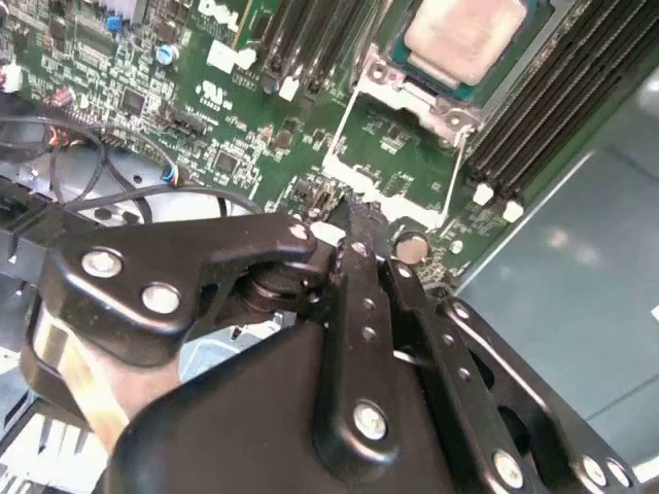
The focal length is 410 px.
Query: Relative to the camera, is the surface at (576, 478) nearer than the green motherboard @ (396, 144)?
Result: Yep
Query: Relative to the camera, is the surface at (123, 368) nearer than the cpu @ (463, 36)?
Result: Yep
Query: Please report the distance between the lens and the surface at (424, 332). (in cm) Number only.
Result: 9.4
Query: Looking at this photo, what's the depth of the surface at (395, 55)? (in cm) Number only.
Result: 19.3
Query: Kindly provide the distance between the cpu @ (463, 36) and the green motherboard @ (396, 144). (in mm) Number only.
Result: 61
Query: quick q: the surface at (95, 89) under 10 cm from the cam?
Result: Nope
